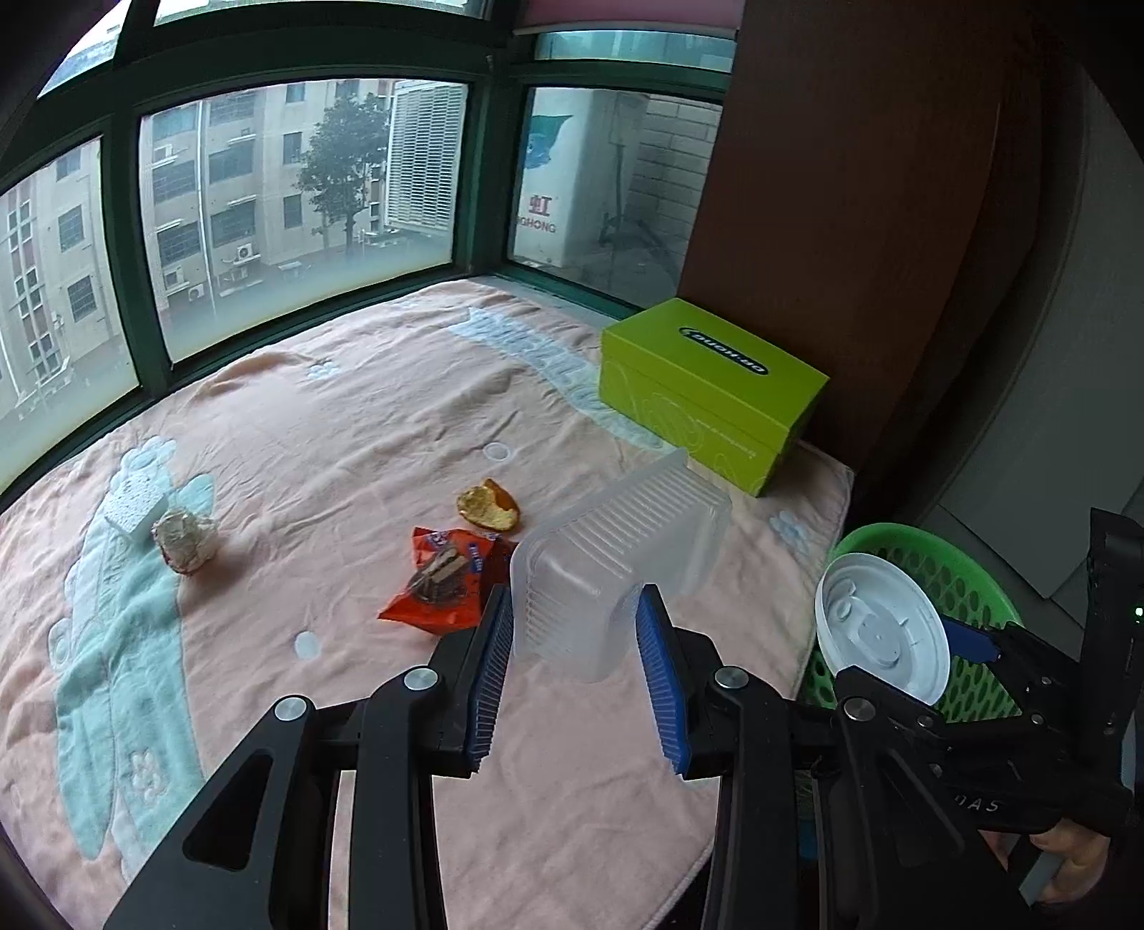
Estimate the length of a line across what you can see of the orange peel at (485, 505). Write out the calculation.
Actual size ≈ 4.8 cm
Endpoints: (469, 489), (512, 532)
Size in the image = √((512 - 469)² + (532 - 489)²) = 61 px
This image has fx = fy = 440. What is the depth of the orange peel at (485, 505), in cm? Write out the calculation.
Depth = focal length × actual size / size in the image = 440 × 4.8 / 61 = 34.6 cm
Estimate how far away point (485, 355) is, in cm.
52.6
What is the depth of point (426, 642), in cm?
25.5
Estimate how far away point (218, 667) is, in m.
0.204
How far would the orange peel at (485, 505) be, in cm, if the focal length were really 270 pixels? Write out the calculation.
Depth = focal length × actual size / size in the image = 270 × 4.8 / 61 = 21.2 cm
